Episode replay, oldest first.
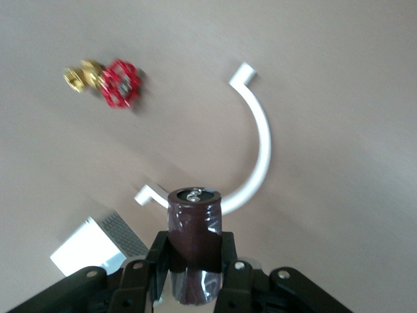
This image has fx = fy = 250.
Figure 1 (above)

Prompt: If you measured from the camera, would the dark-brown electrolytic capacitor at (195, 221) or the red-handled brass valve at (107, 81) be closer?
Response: The dark-brown electrolytic capacitor.

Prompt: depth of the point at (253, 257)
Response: About 0.307 metres.

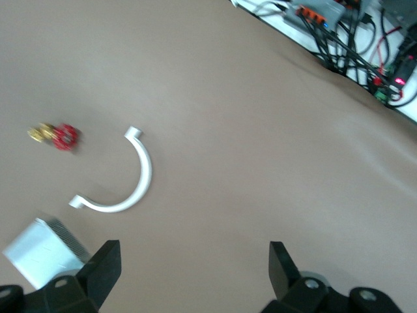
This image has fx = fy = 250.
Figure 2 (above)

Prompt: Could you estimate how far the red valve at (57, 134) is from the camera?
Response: About 0.466 metres.

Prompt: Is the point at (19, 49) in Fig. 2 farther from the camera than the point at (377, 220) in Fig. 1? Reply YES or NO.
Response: YES.

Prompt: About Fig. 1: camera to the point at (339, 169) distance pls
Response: About 0.264 metres.

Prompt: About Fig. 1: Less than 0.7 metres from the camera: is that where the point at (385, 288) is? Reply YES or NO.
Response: YES.

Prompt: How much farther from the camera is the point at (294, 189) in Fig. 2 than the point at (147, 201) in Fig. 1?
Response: 0.180 metres.

